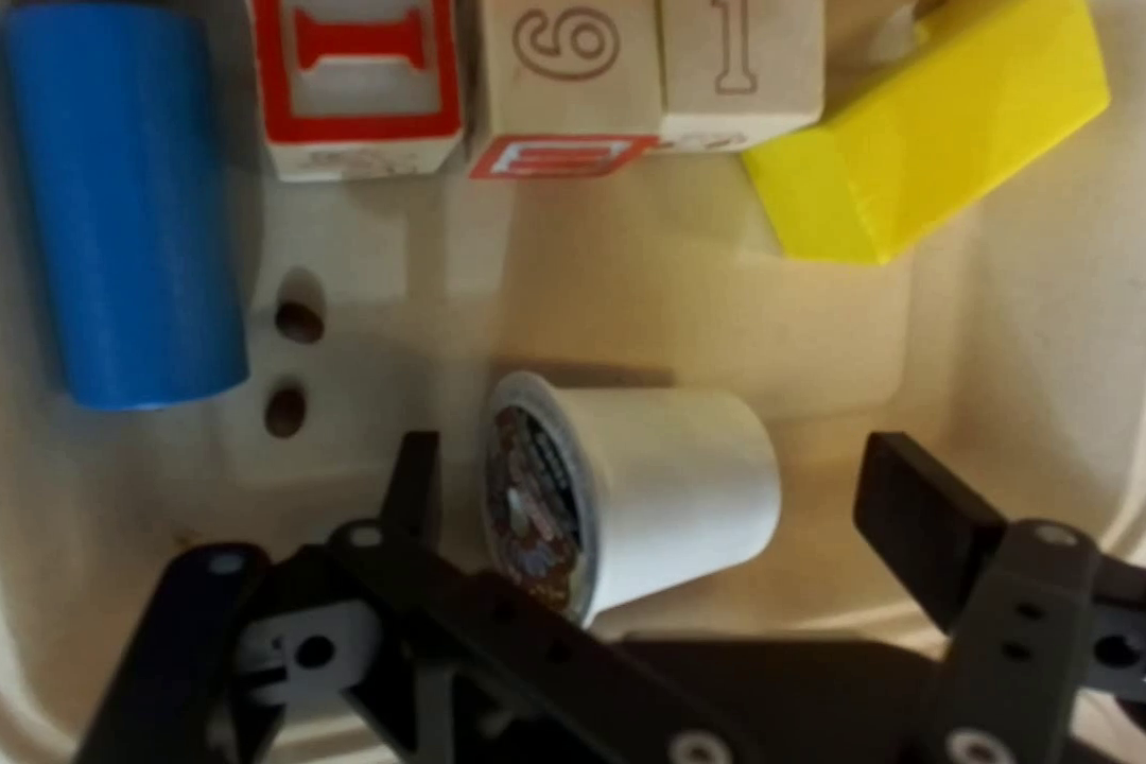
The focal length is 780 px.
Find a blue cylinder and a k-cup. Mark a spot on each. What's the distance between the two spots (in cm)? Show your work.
Blue cylinder: at (127, 212), depth ≈ 12.2 cm
K-cup: at (665, 488), depth ≈ 13.0 cm
Difference in the image plane ≈ 9.7 cm
Depth difference = 13.0 - 12.2 = 0.8 cm
Distance = √(difference in the image plane² + depth difference²) = √(9.7² + 0.8²) = 9.7 cm
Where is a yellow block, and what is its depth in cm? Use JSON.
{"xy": [930, 139], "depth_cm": 14.5}
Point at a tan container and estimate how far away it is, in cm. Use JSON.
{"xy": [1068, 350], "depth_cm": 17.8}
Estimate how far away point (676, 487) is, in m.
0.13
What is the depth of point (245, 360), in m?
0.14
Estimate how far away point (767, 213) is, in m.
0.17
